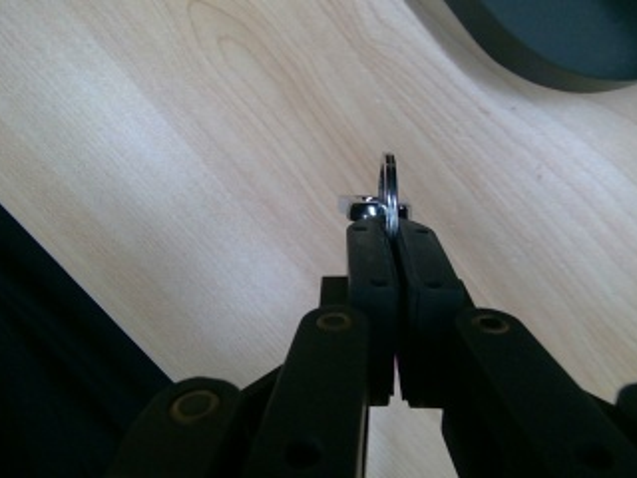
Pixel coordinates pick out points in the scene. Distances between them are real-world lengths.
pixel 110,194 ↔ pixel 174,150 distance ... 1.5 inches
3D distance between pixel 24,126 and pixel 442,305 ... 9.0 inches
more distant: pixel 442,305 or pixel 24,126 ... pixel 24,126
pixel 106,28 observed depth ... 8.4 inches
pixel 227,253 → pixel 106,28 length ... 4.8 inches
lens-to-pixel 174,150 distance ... 8.6 inches
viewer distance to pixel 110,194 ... 8.8 inches
